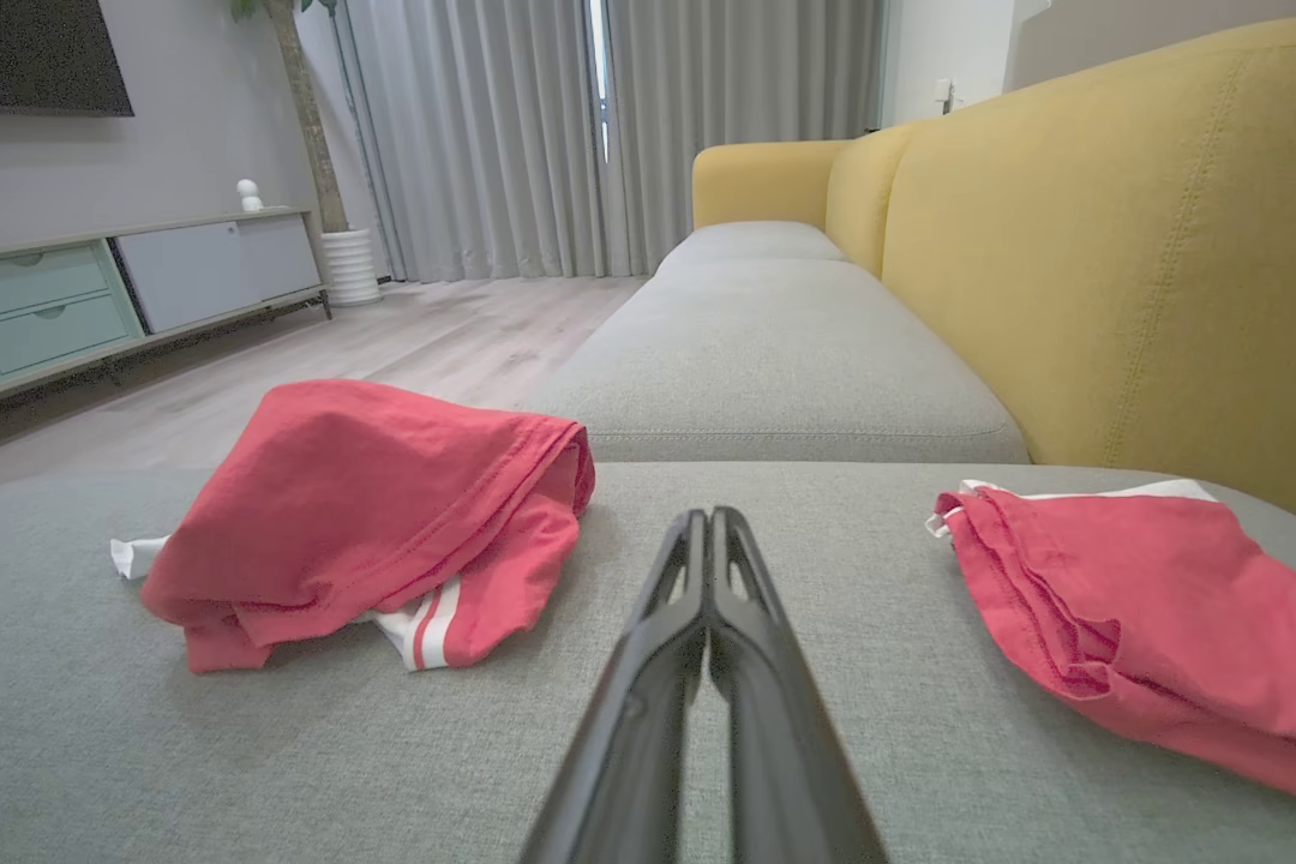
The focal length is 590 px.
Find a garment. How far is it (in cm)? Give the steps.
Position in the image: (366, 516)
Edge pixels: (366, 382), (368, 615)
Size in the image = sqrt((368 - 366)**2 + (615 - 382)**2) = 233 px
Physical size ~ 10.9 cm
Depth = focal length * physical size / size in the image = 590 * 10.9 / 233 = 27.6 cm
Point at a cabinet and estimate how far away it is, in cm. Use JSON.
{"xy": [77, 300], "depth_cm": 166.8}
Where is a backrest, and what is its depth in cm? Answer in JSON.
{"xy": [1194, 240], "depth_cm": 44.8}
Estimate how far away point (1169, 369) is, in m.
0.49
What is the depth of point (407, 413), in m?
0.28
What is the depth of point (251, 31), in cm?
256.5
